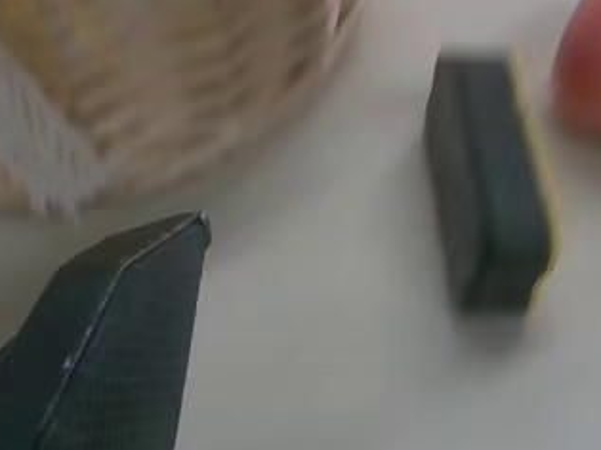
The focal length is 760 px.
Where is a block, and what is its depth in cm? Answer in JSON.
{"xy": [487, 182], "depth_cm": 18.7}
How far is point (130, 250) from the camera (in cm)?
7.9
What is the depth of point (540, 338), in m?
0.193
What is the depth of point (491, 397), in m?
0.183
